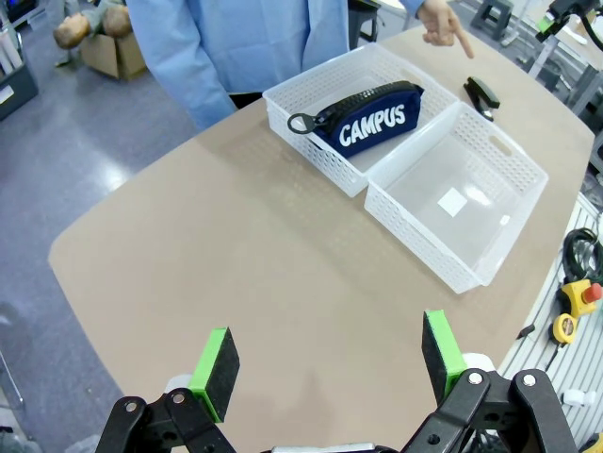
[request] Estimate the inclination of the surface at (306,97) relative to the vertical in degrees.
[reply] 14°
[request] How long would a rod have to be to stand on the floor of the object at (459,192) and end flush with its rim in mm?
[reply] 72 millimetres
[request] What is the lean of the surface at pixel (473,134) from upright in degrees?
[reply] 8°
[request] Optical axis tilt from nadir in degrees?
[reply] 28°
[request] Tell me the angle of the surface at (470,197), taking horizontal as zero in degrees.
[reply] 0°
